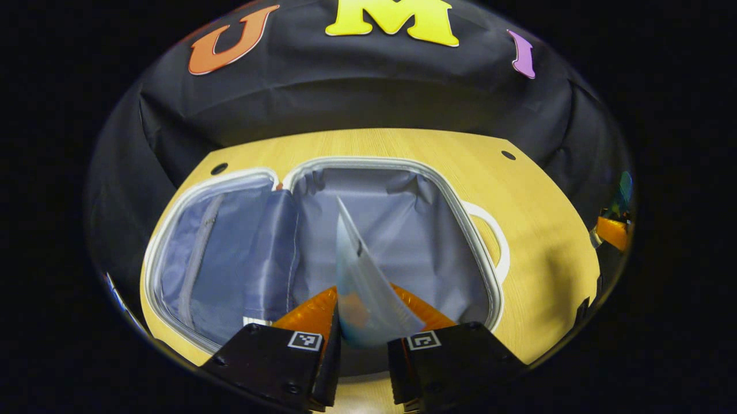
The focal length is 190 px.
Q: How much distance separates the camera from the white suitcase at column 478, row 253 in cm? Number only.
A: 15.8
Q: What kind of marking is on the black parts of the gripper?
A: Each black part carries a small square black-and-white marker, like a simple printed code.
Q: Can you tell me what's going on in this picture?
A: Seen through a wide fisheye lens, a gripper with orange fingers holds something pale and pointed above an open, grey-lined case on a light wooden table, with colourful letters on a dark backdrop behind.
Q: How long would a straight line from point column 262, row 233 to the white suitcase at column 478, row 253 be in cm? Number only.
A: 21.0
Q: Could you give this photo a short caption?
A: A gripper holds a pale, pointed item over an open case on a wooden table.
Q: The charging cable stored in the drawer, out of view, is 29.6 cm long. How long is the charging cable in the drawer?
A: The charging cable is 29.6 cm long.
